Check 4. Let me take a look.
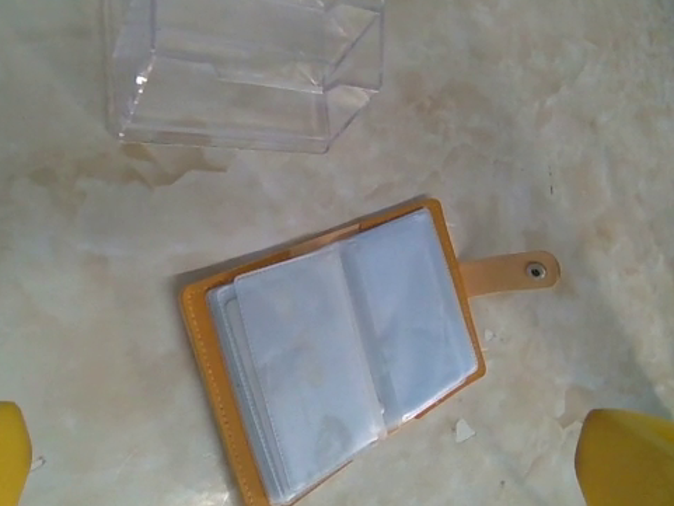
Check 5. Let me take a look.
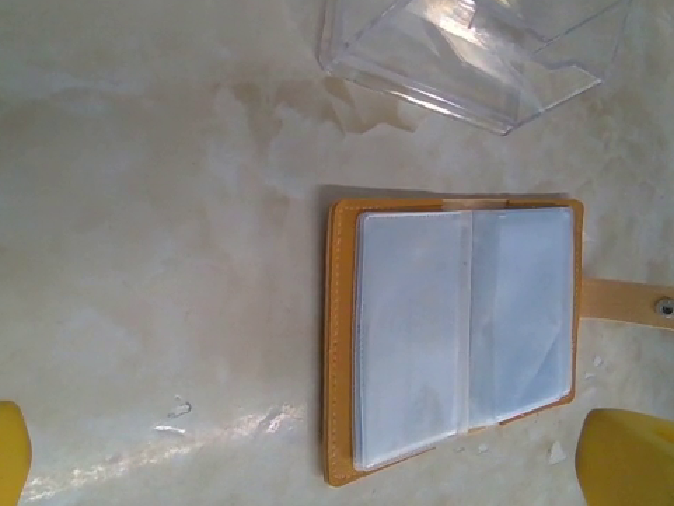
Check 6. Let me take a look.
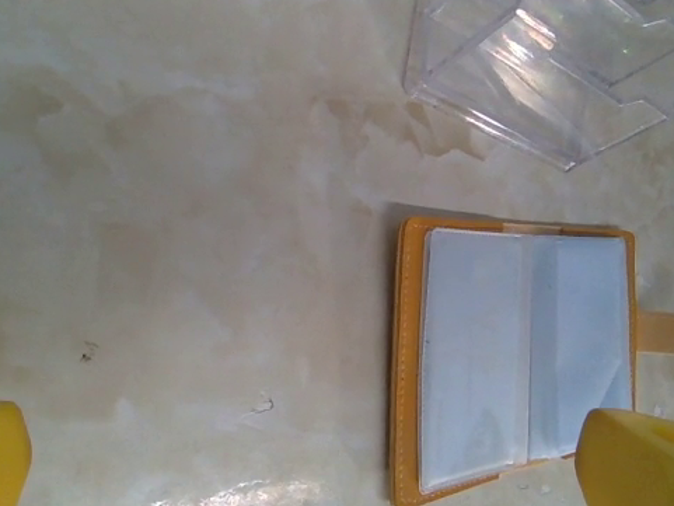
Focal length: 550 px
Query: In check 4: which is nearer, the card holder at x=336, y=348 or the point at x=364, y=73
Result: the card holder at x=336, y=348
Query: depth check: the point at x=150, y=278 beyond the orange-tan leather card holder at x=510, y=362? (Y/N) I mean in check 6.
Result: N
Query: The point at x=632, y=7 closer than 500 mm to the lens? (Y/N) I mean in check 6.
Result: Y
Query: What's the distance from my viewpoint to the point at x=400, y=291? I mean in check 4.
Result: approximately 281 mm
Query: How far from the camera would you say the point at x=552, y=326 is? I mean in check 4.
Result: approximately 371 mm
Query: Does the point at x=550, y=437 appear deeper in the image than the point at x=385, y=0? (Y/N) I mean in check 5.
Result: Y
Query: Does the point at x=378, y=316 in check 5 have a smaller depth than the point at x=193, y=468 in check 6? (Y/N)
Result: N
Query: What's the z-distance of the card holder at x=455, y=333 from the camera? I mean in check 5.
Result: approximately 231 mm
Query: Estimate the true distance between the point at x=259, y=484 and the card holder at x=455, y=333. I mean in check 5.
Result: approximately 97 mm
